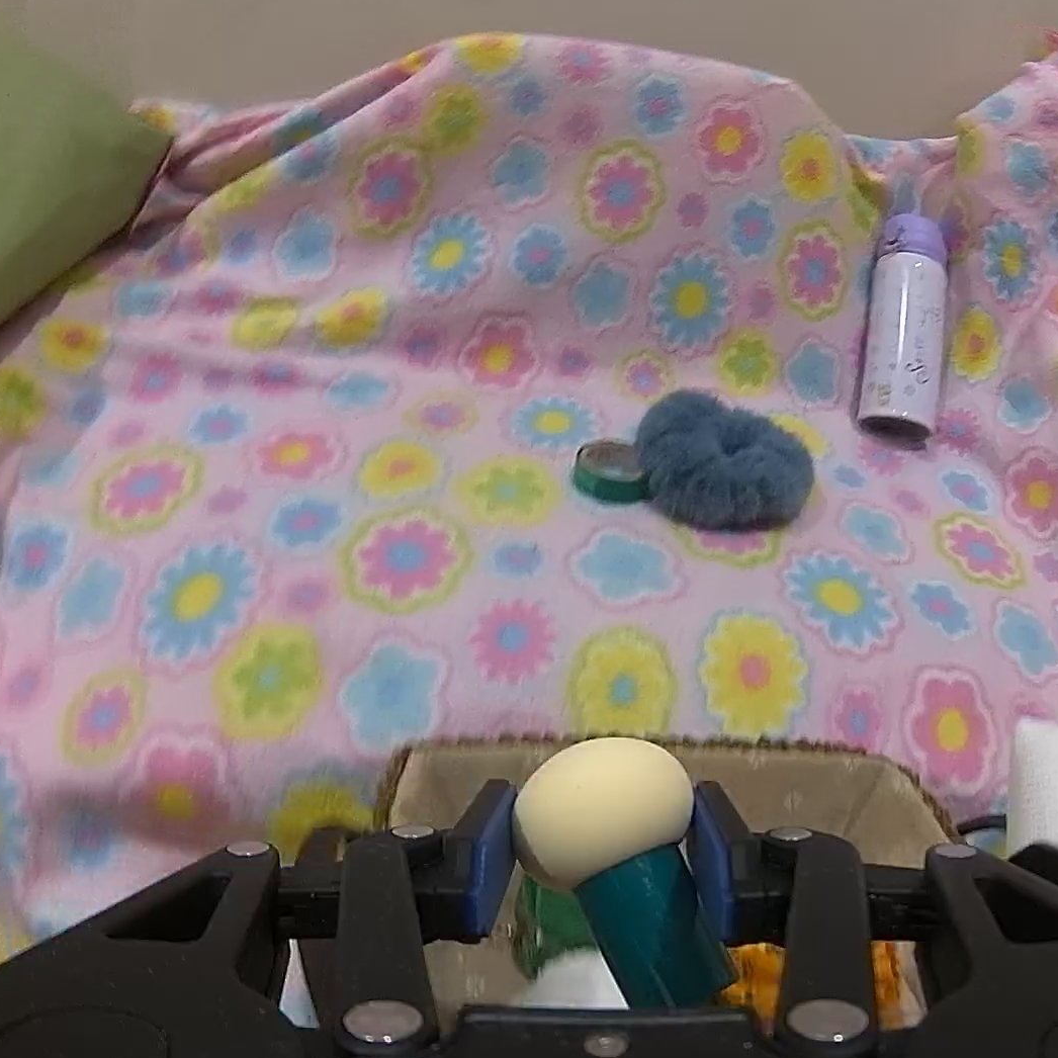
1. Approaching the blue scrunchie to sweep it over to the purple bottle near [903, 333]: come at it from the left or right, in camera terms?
Left.
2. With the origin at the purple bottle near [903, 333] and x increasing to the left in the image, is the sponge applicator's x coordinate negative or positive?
Positive.
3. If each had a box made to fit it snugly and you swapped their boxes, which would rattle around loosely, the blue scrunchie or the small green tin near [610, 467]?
The small green tin.
